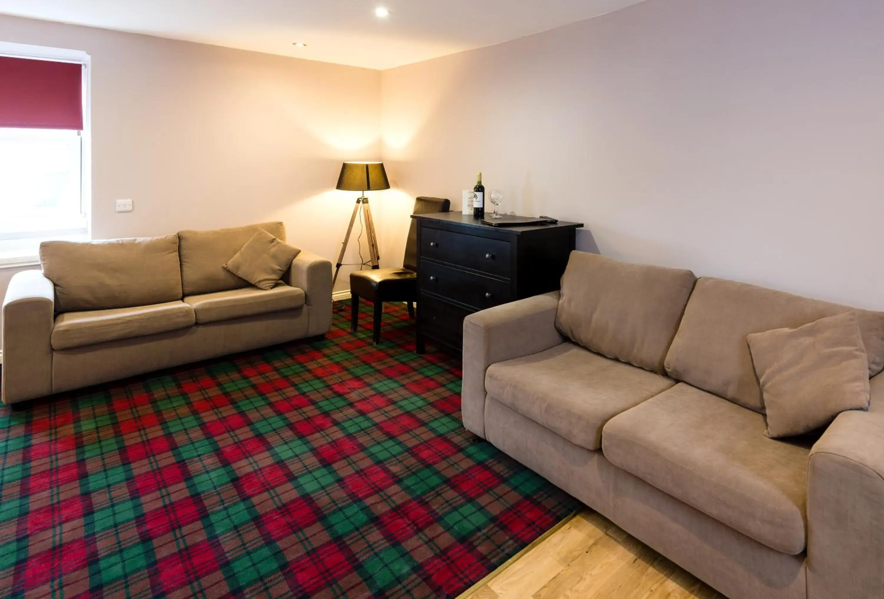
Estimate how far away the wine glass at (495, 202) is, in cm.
398.2
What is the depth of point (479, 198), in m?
3.857
